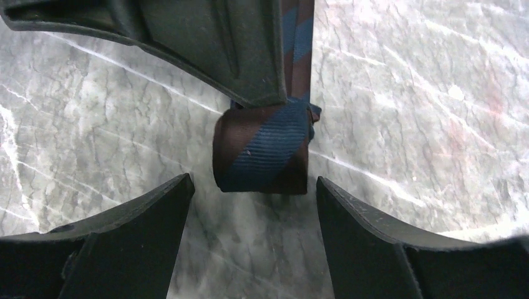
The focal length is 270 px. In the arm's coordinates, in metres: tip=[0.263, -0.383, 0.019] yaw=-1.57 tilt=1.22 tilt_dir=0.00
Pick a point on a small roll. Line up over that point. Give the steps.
Small roll: at (262, 152)
Going straight down, the gripper lands at: (252, 182)
Error right in the picture ≈ 0.005 m
Error up in the picture ≈ 0.004 m
Picture right, in the arm's axes = (cos(yaw), sin(yaw)) = (cos(-1.57), sin(-1.57)) = (0.001, -1.000)
Picture up, in the arm's axes = (-sin(yaw), cos(yaw)) = (1.000, 0.001)
Move = error right · picture right + error up · picture up = 0.005 · (0.001, -1.000) + 0.004 · (1.000, 0.001) = (0.004, -0.005) m
New position = tip + move = (0.263, -0.383) + (0.004, -0.005) = (0.267, -0.388) m
Distance to move = √(0.004² + (-0.005)²) = 0.006 m
Already lined up (within 0.02 m)? 0.006 < 0.02, so yes
